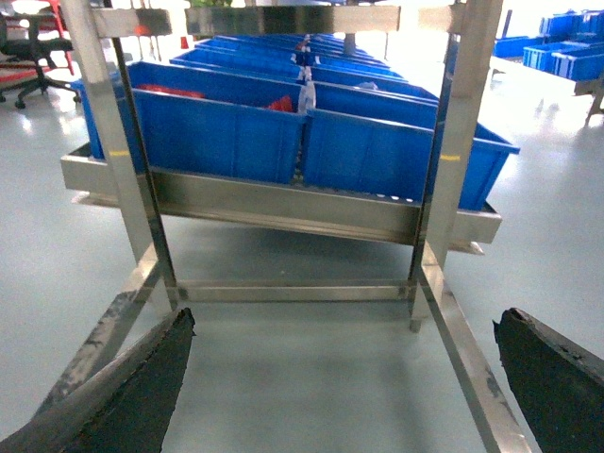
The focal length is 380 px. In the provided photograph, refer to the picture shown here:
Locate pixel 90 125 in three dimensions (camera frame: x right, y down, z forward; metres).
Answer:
(-0.473, -0.233, 0.809)

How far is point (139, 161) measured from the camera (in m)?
0.701

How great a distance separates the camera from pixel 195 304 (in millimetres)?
956

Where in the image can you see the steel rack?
(284, 203)

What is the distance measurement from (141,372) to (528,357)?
0.085 m

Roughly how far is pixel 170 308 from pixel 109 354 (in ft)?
0.839

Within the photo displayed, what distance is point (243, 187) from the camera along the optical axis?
0.816 m

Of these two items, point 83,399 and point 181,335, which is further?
point 181,335

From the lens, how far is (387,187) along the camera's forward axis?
890 millimetres

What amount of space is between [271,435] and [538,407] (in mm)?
670

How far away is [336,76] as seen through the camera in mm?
1439

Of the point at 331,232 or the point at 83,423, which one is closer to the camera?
the point at 83,423

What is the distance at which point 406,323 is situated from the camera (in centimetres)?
92.0

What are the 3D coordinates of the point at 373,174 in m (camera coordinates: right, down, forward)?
(0.150, -0.138, 0.870)

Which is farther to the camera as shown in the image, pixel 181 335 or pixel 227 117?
pixel 227 117

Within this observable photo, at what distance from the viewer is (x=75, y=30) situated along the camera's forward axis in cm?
55.9

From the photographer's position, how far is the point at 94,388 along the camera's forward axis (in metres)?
0.069

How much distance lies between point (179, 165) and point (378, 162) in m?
0.451
